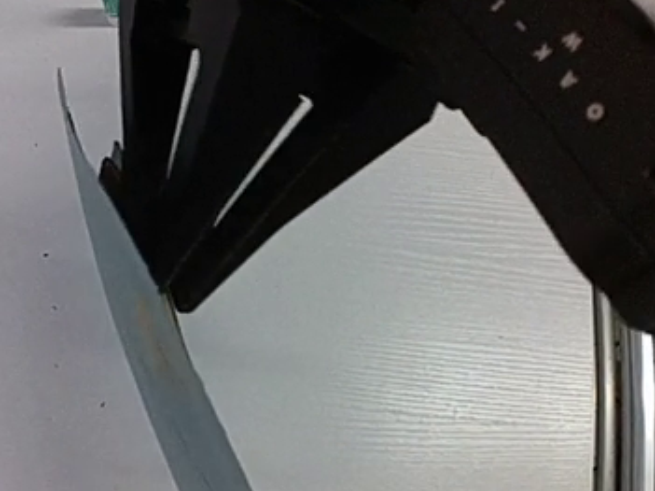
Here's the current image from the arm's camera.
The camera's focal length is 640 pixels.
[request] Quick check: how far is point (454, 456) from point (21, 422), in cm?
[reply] 26.9
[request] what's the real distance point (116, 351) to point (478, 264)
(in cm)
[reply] 24.0
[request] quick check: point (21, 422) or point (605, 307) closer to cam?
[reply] point (21, 422)
